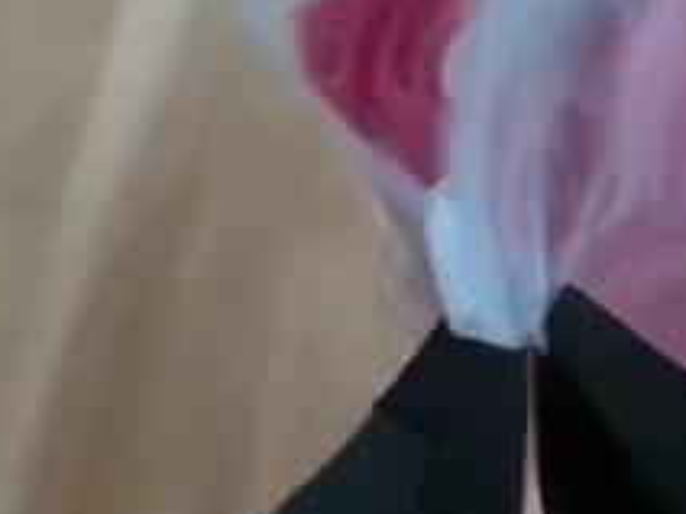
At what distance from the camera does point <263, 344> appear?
Approximately 8.1in.
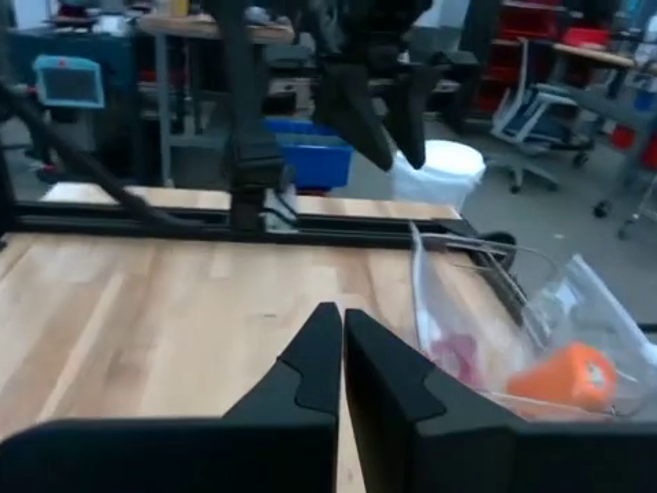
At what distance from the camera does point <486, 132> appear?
Approximately 145.2in.
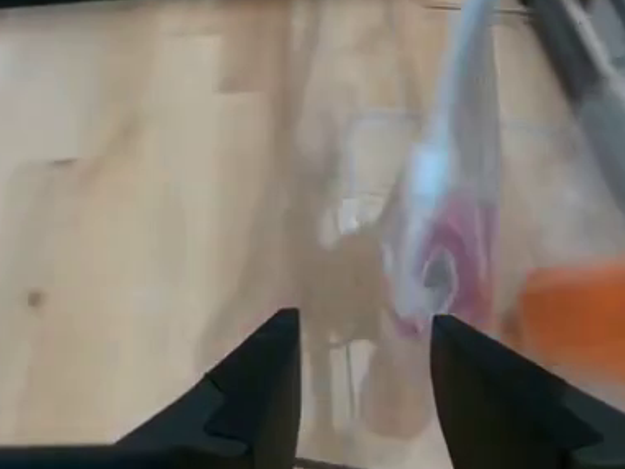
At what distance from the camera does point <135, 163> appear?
Approximately 12.6in.
